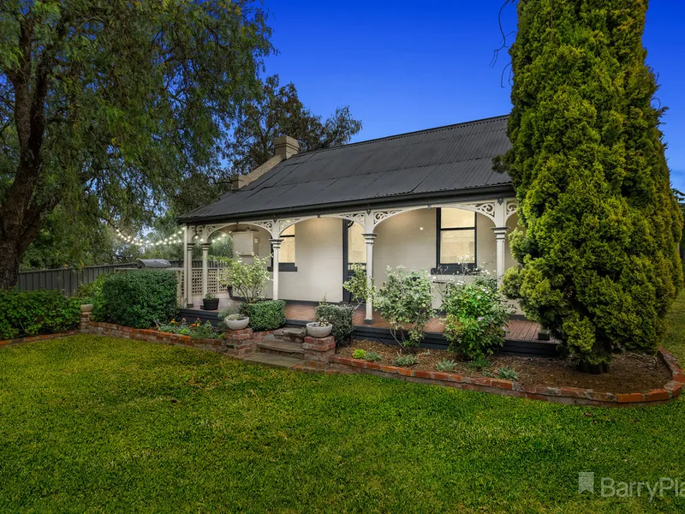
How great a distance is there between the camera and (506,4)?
423 centimetres

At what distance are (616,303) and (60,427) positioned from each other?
6.22 meters

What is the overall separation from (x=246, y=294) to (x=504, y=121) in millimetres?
8259

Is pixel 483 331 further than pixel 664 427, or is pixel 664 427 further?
pixel 483 331

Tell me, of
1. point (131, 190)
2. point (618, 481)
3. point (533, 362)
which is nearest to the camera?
point (618, 481)

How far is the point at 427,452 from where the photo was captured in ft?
10.5

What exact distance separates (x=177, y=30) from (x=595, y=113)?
812cm

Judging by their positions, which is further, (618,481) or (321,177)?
(321,177)

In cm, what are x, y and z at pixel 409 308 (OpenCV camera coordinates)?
(105, 81, 572)

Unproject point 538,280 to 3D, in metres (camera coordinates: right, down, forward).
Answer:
(2.51, 0.30, 4.71)

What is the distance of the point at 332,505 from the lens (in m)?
2.56

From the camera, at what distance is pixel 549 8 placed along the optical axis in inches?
187

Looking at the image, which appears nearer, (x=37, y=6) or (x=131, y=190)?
(x=37, y=6)

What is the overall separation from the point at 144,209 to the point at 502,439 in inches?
397

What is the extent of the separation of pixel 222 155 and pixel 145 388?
11.5m

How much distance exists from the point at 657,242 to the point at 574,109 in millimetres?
1921

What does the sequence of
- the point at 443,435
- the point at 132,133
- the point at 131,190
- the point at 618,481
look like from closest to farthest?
the point at 618,481, the point at 443,435, the point at 132,133, the point at 131,190

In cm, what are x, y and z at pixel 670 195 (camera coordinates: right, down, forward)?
(438, -82, 491)

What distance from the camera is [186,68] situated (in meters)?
8.93

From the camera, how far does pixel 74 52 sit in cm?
687

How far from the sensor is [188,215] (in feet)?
32.2

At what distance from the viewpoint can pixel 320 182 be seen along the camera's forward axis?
10.0 m

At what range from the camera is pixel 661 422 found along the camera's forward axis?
11.8 feet
